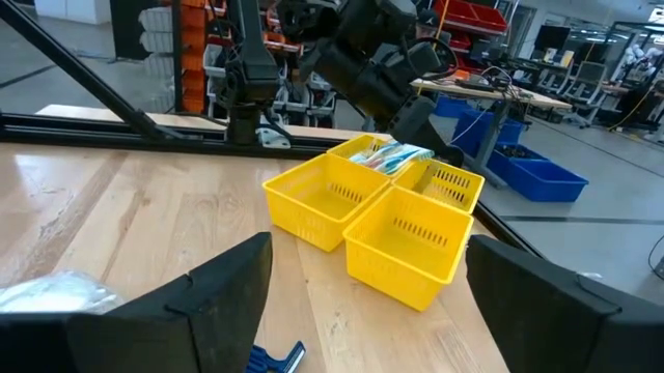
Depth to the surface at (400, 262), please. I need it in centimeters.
Maybe 32.0 centimeters.
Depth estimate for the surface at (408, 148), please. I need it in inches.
22.3 inches, roughly.
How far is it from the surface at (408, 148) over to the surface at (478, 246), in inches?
Around 19.1 inches.
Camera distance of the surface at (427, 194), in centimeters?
58.6 centimeters or so.
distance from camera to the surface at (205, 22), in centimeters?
It's 217.1 centimeters away.
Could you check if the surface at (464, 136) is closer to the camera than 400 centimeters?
Yes
